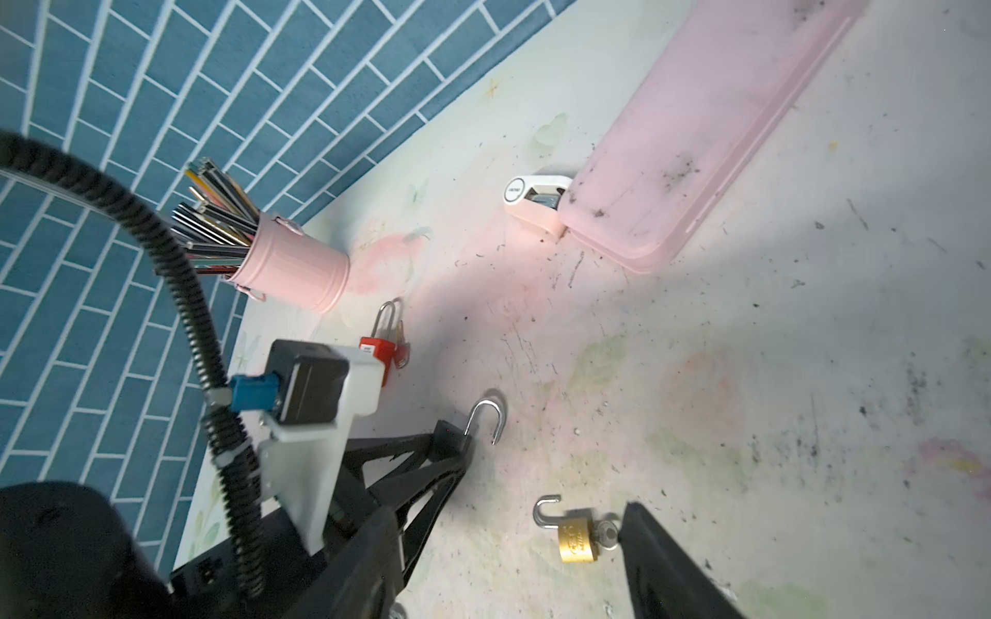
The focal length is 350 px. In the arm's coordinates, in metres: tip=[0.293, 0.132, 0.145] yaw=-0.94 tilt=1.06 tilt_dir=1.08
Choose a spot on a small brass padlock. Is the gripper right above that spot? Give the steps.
Small brass padlock: at (576, 540)
Going straight down, the gripper lands at: (649, 509)
Error right in the image ≈ -0.042 m
Error up in the image ≈ -0.015 m
Image right, in the arm's axes = (cos(yaw), sin(yaw)) = (cos(-0.94), sin(-0.94)) = (0.590, -0.808)
Image up, in the arm's axes = (-sin(yaw), cos(yaw)) = (0.808, 0.590)
Move = error right × image right + error up × image up = -0.042 × (0.590, -0.808) + (-0.015) × (0.808, 0.590) = (-0.037, 0.025) m
Target = tip + move = (0.293, 0.132) + (-0.037, 0.025) = (0.256, 0.157) m
Length of the move = √((-0.037)² + 0.025²) = 0.045 m
Lined up (within 0.02 m)? 0.045 ≥ 0.02, so no
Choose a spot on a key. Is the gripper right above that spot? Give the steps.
Key: at (605, 533)
Going straight down, the gripper lands at: (649, 509)
Error right in the image ≈ -0.025 m
Error up in the image ≈ -0.011 m
Image right, in the arm's axes = (cos(yaw), sin(yaw)) = (cos(-0.94), sin(-0.94)) = (0.590, -0.808)
Image up, in the arm's axes = (-sin(yaw), cos(yaw)) = (0.808, 0.590)
Move = error right × image right + error up × image up = -0.025 × (0.590, -0.808) + (-0.011) × (0.808, 0.590) = (-0.024, 0.014) m
Target = tip + move = (0.293, 0.132) + (-0.024, 0.014) = (0.269, 0.146) m
Length of the move = √((-0.024)² + 0.014²) = 0.028 m
Lined up (within 0.02 m)? 0.028 ≥ 0.02, so no
